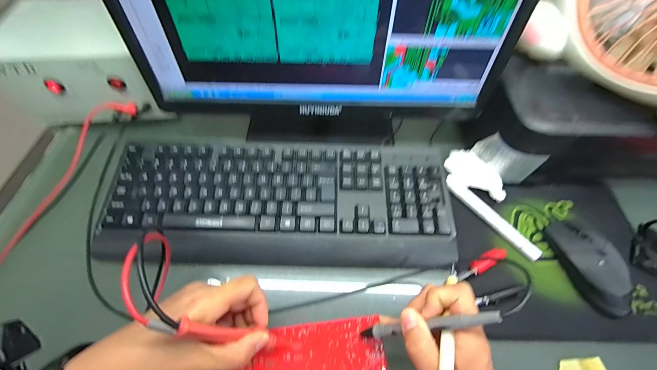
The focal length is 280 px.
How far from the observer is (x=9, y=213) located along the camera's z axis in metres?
0.363

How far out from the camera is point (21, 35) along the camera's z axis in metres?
0.386

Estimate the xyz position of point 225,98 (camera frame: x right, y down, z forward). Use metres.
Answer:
(-0.134, -0.113, 0.369)

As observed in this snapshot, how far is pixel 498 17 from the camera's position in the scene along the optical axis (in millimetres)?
294

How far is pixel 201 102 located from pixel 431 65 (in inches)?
11.41

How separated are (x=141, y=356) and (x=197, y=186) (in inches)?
7.81

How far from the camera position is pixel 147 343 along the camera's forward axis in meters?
0.204

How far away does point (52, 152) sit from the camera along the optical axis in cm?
41.7

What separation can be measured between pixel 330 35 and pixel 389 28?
6.3cm

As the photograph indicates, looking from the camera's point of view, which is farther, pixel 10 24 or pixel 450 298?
pixel 10 24

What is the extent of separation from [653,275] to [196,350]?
1.678 feet

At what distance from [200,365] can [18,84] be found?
0.416m

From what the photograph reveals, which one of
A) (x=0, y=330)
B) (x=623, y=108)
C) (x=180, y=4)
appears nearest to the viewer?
(x=0, y=330)

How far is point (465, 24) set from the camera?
0.980 feet

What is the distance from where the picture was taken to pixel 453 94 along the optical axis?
36.3 centimetres

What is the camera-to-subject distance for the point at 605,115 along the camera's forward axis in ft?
1.029

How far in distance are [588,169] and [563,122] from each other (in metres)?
0.121

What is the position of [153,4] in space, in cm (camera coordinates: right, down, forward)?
(-17.9, -18.4, 28.9)

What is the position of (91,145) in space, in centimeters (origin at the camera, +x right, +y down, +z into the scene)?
(-32.4, -5.4, 38.6)

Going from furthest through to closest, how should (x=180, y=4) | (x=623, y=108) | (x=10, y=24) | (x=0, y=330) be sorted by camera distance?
(x=10, y=24), (x=623, y=108), (x=180, y=4), (x=0, y=330)

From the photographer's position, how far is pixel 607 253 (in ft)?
1.051

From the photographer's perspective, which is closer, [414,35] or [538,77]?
[414,35]

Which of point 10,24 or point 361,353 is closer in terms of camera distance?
point 361,353
